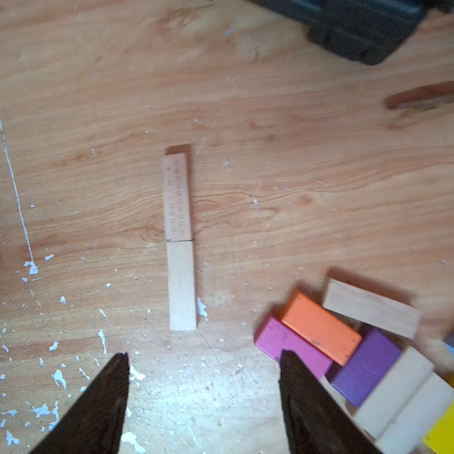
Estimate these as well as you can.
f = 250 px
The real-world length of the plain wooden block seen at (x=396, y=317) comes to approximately 79 mm.
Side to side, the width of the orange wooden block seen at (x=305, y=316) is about 29 mm.
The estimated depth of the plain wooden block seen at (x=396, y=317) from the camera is 215 mm.
